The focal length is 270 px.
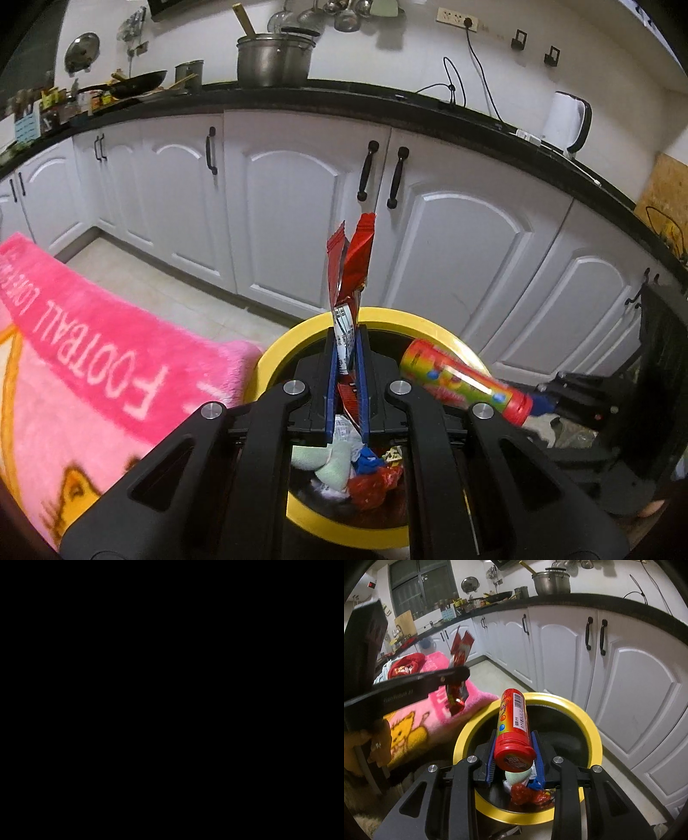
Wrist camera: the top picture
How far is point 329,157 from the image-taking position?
1.622 feet

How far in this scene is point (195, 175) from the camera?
2.022ft

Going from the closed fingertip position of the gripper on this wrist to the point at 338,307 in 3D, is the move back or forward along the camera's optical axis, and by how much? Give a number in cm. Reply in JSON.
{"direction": "back", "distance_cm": 2.9}

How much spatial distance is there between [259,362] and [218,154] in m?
0.55

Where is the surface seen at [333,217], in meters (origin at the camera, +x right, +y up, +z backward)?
(-0.023, 0.123, -0.575)

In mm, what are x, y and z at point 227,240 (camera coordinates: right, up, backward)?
(-342, 98, -725)

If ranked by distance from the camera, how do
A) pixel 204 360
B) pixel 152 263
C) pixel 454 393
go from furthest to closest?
pixel 152 263, pixel 204 360, pixel 454 393

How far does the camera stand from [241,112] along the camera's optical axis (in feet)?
1.57

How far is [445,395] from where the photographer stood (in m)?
0.14

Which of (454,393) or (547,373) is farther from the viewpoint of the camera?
(547,373)

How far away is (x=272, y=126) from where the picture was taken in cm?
48.4

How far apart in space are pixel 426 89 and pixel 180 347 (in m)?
1.02

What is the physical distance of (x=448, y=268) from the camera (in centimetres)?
55.3

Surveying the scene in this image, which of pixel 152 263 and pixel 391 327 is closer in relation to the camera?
pixel 391 327

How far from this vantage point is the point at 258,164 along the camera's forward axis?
54.9 cm

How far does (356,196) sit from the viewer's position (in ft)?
1.73

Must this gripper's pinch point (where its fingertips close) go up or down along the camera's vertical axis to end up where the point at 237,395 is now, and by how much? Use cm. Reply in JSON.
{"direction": "down", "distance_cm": 6.4}

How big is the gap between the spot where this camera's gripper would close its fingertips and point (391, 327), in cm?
20.2

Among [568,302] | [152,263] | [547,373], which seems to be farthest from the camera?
[152,263]

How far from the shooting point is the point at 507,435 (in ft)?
0.17

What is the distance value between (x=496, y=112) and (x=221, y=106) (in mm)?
864

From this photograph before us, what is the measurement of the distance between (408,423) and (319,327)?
0.24 metres

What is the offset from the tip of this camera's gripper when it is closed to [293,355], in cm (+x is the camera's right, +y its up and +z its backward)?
(-5.5, -5.4, -14.7)

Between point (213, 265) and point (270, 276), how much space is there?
0.782ft

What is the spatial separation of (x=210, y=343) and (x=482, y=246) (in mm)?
514

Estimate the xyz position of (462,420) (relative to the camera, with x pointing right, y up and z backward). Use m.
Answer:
(0.037, -0.045, -0.067)

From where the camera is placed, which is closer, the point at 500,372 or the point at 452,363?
the point at 452,363
